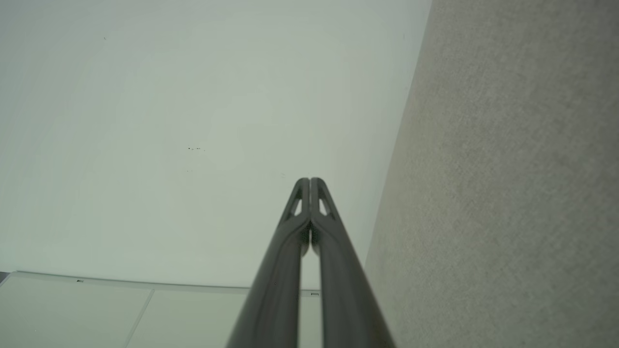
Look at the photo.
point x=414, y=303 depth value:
29 cm
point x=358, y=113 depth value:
57 cm
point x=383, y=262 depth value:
45 cm
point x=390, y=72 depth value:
52 cm
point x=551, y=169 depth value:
13 cm
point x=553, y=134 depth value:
13 cm
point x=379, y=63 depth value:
51 cm
